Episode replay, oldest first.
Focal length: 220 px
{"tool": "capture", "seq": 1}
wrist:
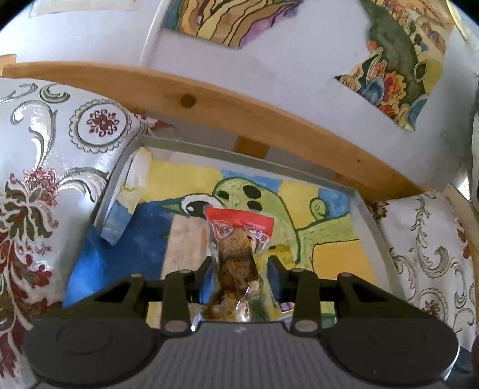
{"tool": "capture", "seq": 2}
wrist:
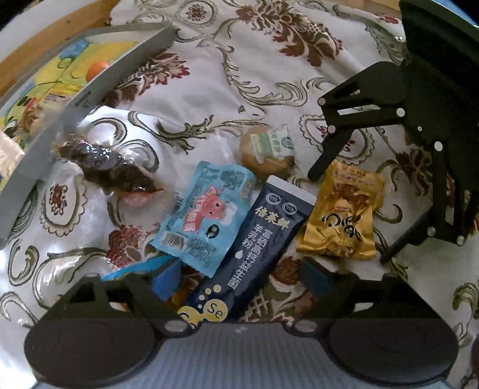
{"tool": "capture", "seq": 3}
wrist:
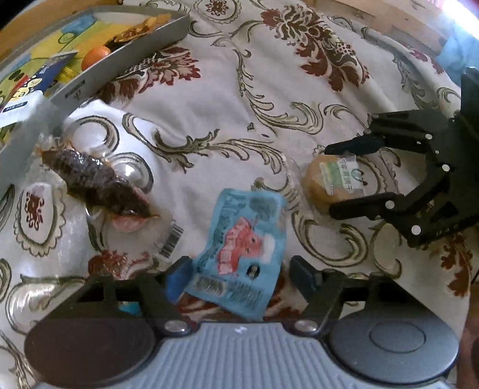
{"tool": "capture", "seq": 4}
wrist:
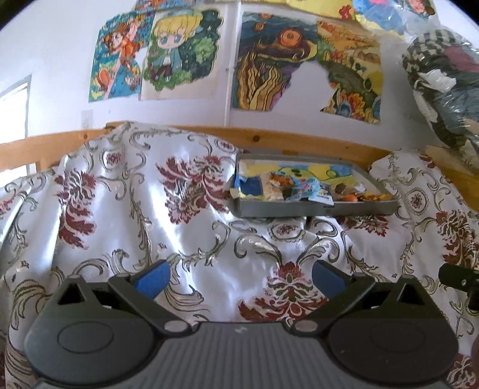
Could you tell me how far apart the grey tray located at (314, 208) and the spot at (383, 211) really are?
16.9 cm.

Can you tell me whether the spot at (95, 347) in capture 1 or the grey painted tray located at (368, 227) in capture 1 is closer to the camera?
The spot at (95, 347) in capture 1.

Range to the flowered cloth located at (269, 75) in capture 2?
25.6 cm.

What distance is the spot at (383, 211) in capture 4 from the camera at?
40.2 cm.

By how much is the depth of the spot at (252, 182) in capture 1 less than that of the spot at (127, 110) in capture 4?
34.6 cm.

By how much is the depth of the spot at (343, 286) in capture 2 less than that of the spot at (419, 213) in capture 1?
21.1 cm.

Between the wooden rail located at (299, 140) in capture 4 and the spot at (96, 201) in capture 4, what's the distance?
53.5 cm.

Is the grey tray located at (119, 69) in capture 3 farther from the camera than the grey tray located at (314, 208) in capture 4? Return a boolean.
False

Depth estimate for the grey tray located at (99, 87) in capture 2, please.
17.5 cm.

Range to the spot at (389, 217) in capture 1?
30.8 cm.

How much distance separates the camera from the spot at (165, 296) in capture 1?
7.4 cm.

